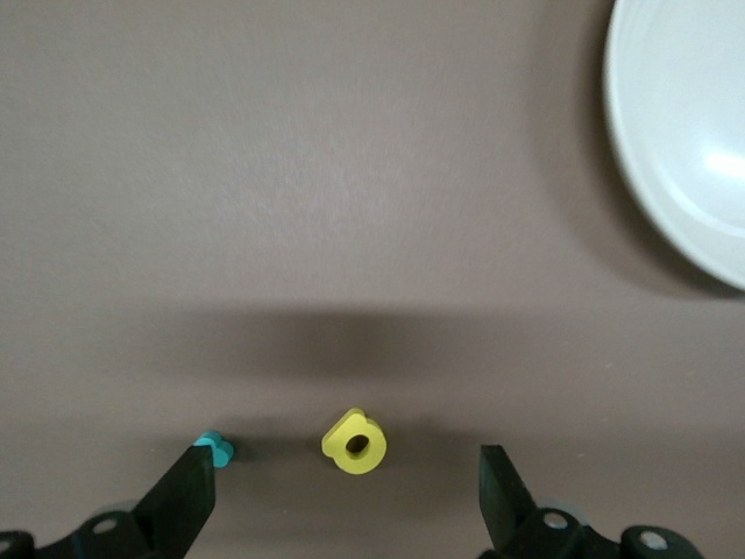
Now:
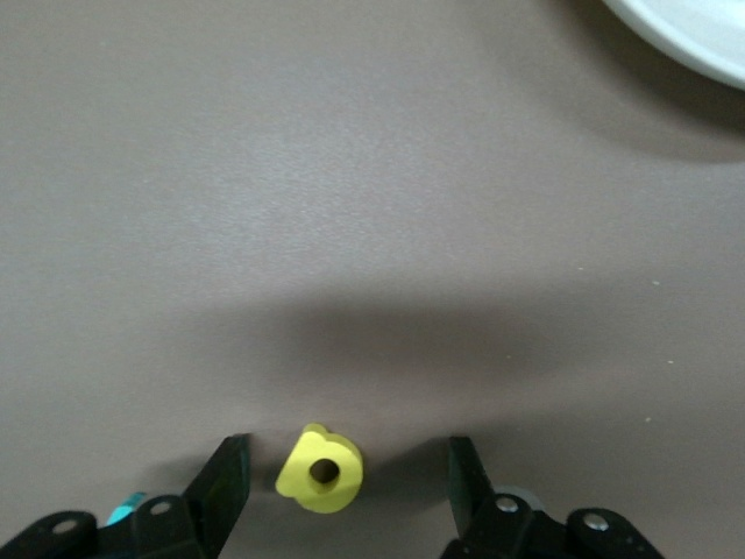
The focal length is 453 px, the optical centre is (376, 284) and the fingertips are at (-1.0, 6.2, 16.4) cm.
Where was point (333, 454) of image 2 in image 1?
[368, 432]
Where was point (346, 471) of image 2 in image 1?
[374, 445]
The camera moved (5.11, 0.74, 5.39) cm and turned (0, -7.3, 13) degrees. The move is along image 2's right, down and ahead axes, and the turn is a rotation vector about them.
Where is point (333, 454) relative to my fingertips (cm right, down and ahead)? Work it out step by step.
In image 1: (368, 432)
Lens distortion: small
Corrected for the turn = (368, 432) rotated by (0, 7.3, -13) degrees = (459, 425)
Parallax in x = 459 - 333 = 126 px
Pixels from centre = 459 - 376 = 83 px
Depth = (focal length × move right - pixels from centre × move ahead) / parallax = (453 × 5.11 - 83 × 5.39) / 126 = (2314.83 - 447.37) / 126 = 1867.46 / 126 = 14.8 cm
Right of the camera = (x - centre x) × depth / focal length = (333 - 376) × 14.8 / 453 = -1.4 cm
Down from the camera = (y - centre y) × depth / focal length = (454 - 284) × 14.8 / 453 = 5.6 cm
Offset = (right, down, depth) - fingertips = (-1.4, 5.6, 14.8) - (-1.0, 6.2, 16.4) = (-0.4, -0.6, -1.6) cm
Between the fingers? yes
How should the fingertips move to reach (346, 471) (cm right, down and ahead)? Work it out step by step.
In image 1: (374, 445)
Lens distortion: small
Corrected for the turn = (374, 445) rotated by (0, 7.3, -13) degrees = (468, 437)
Parallax in x = 468 - 346 = 122 px
Pixels from centre = 468 - 376 = 92 px
Depth = (focal length × move right - pixels from centre × move ahead) / parallax = (453 × 5.11 - 92 × 5.39) / 122 = (2314.83 - 495.88) / 122 = 1818.95 / 122 = 14.9 cm
Right of the camera = (x - centre x) × depth / focal length = (346 - 376) × 14.9 / 453 = -1.0 cm
Down from the camera = (y - centre y) × depth / focal length = (471 - 284) × 14.9 / 453 = 6.2 cm
Offset = (right, down, depth) - fingertips = (-1.0, 6.2, 14.9) - (-1.0, 6.2, 16.4) = (0.0, 0.0, -1.5) cm
Between the fingers? yes
